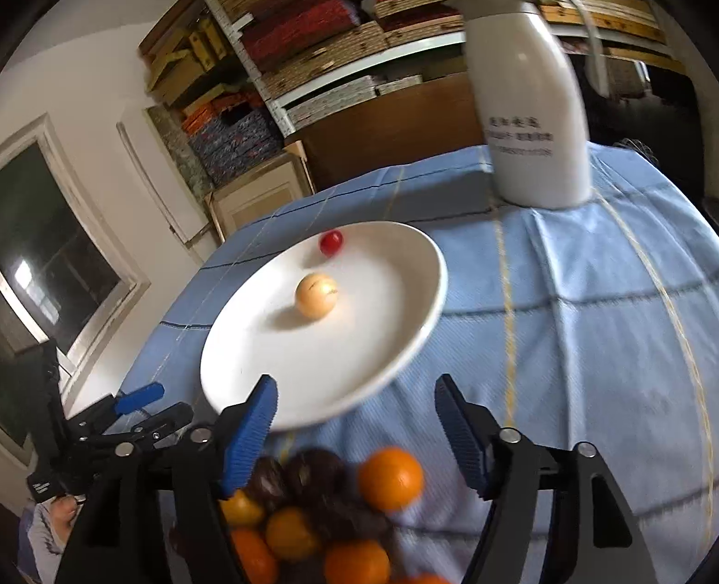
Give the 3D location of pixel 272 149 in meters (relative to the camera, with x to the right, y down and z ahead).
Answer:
(-0.422, -0.702, 1.233)

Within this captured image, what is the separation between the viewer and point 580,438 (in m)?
0.112

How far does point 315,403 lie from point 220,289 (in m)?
0.354

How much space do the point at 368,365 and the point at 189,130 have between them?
170.2cm

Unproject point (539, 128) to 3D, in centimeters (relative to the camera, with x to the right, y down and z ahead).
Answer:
(18.5, -17.1, 21.6)

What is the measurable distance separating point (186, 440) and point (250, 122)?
4.860 feet

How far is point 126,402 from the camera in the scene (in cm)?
19.2

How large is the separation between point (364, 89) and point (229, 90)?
0.853m

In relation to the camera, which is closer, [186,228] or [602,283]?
[602,283]

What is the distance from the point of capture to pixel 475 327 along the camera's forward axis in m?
0.207

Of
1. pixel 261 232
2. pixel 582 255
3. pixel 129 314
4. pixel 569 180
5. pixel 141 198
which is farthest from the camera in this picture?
pixel 141 198

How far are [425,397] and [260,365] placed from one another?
168mm

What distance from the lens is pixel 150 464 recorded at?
0.058m

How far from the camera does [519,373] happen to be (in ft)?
0.537

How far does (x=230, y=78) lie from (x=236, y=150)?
474mm

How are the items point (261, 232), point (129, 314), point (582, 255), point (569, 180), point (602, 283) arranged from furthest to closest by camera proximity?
point (129, 314) → point (261, 232) → point (569, 180) → point (582, 255) → point (602, 283)

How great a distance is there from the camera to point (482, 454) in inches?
2.59

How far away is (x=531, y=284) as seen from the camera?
0.693 ft

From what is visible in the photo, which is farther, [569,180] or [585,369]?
[569,180]

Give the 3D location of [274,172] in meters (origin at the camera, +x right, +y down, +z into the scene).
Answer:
(-0.379, -0.540, 1.165)

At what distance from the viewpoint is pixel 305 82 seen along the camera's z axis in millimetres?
916

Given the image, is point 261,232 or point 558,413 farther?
point 261,232

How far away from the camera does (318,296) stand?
276 mm
